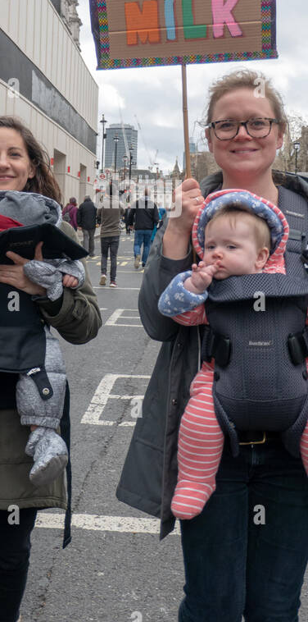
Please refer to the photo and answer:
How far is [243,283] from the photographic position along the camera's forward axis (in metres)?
2.05

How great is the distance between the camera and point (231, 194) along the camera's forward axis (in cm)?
210

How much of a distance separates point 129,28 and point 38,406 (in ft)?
4.18

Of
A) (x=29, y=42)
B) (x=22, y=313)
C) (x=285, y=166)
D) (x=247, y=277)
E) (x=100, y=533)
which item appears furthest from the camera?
(x=29, y=42)

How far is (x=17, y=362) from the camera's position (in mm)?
2372

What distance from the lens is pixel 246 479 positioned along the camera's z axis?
2.18 m

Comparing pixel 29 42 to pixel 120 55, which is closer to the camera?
pixel 120 55

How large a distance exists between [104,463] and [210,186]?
298cm

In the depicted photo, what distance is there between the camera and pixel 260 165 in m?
2.19

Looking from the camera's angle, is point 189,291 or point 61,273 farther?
point 61,273

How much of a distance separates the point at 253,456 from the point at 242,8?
1429 mm

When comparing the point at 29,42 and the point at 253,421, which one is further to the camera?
the point at 29,42

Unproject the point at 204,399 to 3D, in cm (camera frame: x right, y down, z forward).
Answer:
(12, 22, 211)

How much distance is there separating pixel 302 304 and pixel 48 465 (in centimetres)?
83

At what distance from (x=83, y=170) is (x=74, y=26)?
1179 inches

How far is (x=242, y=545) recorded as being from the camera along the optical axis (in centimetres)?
219

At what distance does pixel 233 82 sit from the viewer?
2.25 meters

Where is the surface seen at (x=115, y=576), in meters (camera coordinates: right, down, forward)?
(-0.16, 1.07, 3.53)

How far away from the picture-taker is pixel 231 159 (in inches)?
86.4

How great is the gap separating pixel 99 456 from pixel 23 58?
23686mm

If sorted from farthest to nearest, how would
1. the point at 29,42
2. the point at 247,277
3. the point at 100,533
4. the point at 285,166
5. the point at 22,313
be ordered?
the point at 29,42, the point at 100,533, the point at 285,166, the point at 22,313, the point at 247,277

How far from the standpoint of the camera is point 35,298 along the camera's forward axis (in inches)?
95.8

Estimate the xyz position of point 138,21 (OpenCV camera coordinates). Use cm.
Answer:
(-5, -96, 271)
